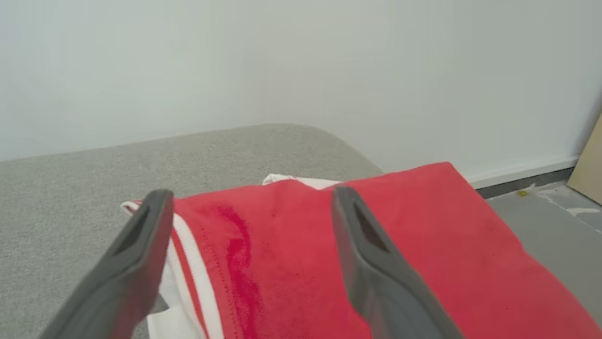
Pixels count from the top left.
[request] Is it the surface at <209, 22> or the floor at <565, 248> that's farther from the camera?
[reply] floor at <565, 248>
[request] What distance separates the surface at <10, 298> from the camera? Use inches.
[reply] 8.2
[request] The surface at <191, 120> and the surface at <184, 184>: which is further from the camera?
[reply] surface at <191, 120>
[request] The surface at <542, 181> is how far from the camera? Use inches.
[reply] 41.4
[request] The surface at <117, 176> or the surface at <488, 53>: which one is nearer the camera?
[reply] surface at <117, 176>
